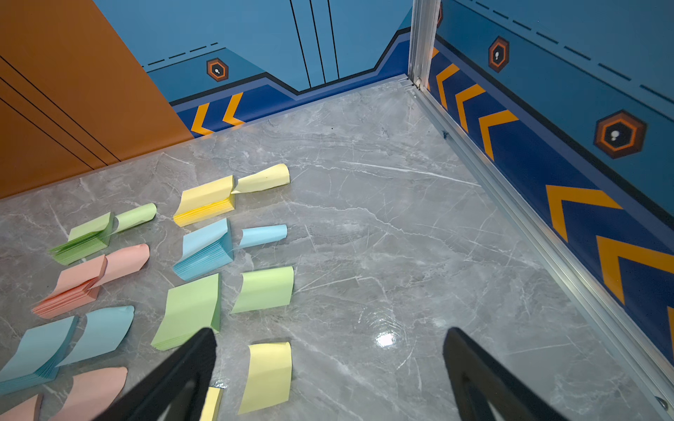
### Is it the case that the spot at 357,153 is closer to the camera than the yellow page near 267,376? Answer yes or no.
No.

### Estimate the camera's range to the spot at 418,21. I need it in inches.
20.2 inches.

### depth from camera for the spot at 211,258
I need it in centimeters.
35.2 centimeters.

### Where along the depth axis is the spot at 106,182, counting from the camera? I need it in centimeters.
54.2 centimeters.

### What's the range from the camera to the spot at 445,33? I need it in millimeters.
479 millimeters.

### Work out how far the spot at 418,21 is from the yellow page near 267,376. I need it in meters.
0.662 meters.

